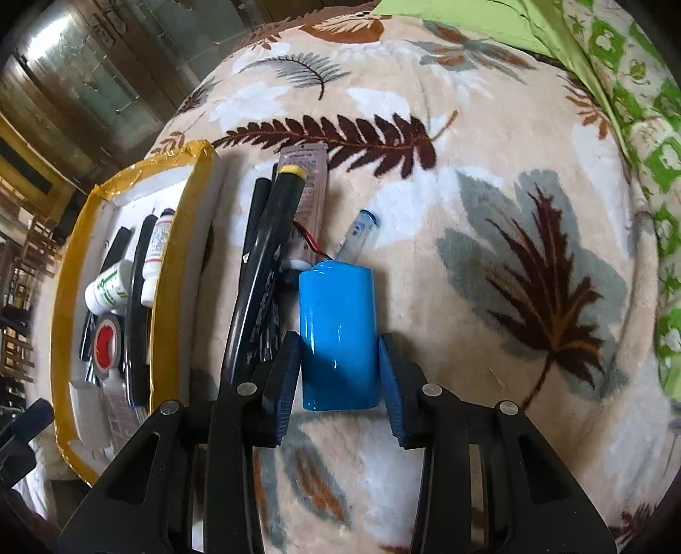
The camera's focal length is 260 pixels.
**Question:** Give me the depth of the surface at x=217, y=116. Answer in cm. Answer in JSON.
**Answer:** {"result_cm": 24.2}

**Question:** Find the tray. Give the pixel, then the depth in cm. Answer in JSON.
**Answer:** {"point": [170, 273], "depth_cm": 13.4}

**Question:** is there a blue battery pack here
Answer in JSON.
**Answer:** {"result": true}

